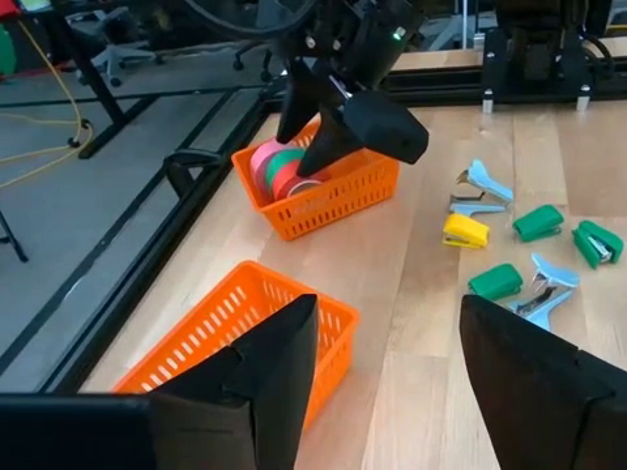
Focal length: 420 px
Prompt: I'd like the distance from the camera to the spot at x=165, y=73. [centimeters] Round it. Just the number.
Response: 338

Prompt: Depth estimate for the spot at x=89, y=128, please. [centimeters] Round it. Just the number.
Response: 289

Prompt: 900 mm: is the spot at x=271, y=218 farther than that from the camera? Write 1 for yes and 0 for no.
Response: 0

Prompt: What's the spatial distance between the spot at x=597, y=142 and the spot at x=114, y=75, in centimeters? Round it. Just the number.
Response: 383

